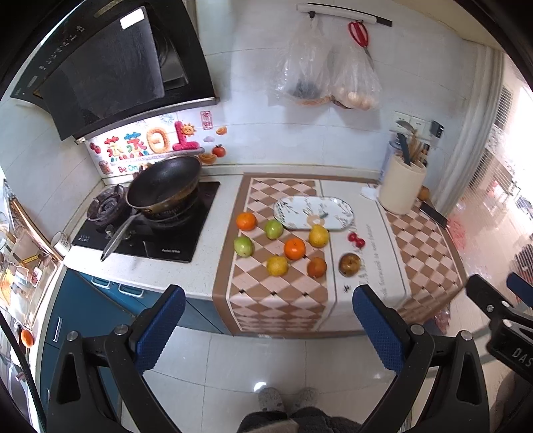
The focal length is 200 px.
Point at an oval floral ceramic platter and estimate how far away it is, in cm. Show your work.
Position in the image: (296, 212)
Edge pixels: (273, 212), (353, 212)
Size in the image = 353 - 273 = 80 px
Physical size ≈ 28.1 cm
Depth = focal length * physical size / size in the image = 200 * 28.1 / 80 = 70.2 cm
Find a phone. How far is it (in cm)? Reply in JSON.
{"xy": [437, 217], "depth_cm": 66.2}
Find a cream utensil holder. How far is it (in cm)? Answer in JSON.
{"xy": [402, 181], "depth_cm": 59.6}
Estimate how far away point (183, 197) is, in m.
0.60
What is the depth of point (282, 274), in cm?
55.0
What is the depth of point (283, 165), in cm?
84.8
